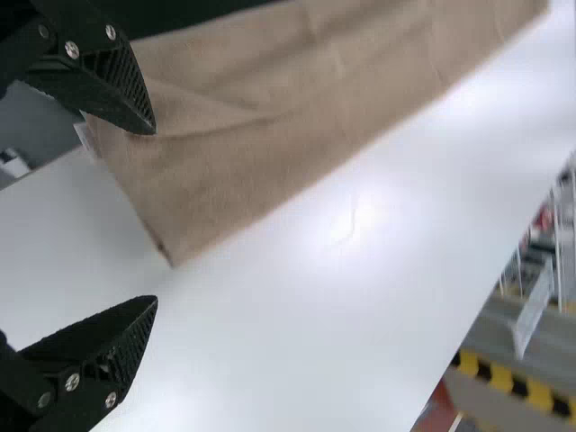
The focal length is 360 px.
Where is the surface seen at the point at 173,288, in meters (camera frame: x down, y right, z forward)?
(0.062, -0.098, 0.291)

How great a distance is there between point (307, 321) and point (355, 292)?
0.250ft

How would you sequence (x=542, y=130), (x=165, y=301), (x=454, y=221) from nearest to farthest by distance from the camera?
1. (x=165, y=301)
2. (x=454, y=221)
3. (x=542, y=130)

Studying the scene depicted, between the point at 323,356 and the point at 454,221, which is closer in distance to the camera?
the point at 323,356

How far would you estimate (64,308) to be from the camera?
0.251m

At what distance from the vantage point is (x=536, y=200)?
0.754 meters

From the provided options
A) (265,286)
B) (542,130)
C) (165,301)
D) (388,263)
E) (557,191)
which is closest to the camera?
(165,301)

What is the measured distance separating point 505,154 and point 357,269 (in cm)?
40.1

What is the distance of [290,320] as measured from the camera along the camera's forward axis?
1.208 ft

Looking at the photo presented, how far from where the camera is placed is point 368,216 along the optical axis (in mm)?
421

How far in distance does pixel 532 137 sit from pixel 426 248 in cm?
38.3

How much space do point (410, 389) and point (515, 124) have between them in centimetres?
49.3

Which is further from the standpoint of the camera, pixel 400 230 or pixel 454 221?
pixel 454 221

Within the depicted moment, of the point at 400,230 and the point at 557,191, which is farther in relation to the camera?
the point at 557,191

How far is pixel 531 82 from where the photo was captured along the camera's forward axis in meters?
0.641

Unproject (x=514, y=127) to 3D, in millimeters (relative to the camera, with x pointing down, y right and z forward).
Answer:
(-156, 399, 631)

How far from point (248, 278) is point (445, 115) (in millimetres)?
361

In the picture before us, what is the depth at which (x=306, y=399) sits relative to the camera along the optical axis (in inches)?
15.82

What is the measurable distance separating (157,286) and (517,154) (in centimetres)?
66.6

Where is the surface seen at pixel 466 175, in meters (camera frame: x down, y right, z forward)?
(-0.060, 0.273, 0.552)

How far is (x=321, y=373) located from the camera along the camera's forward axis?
412mm

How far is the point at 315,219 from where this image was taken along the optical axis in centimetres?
37.2

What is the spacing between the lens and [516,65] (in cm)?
59.2
